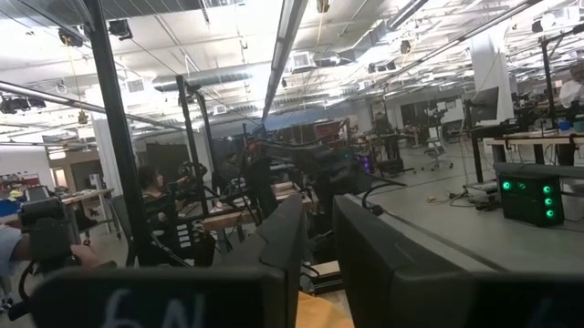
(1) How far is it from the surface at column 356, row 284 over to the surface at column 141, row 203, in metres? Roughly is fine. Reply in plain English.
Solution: Between the surface at column 356, row 284 and the surface at column 141, row 203, the distance is 0.8 meters.
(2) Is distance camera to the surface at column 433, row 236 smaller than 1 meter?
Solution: no
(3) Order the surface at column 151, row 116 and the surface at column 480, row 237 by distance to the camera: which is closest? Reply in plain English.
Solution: Between the surface at column 151, row 116 and the surface at column 480, row 237, the one closer to the camera is the surface at column 480, row 237.
